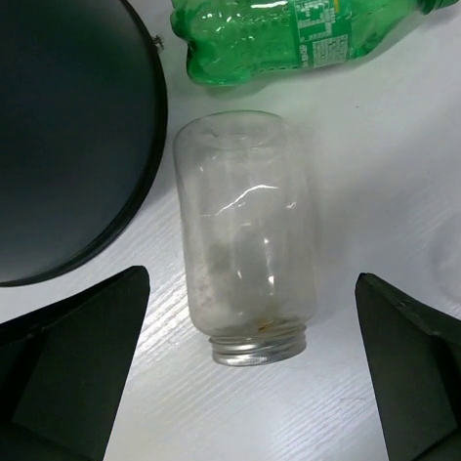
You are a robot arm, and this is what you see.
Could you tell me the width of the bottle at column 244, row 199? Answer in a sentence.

I'd estimate 3.4 inches.

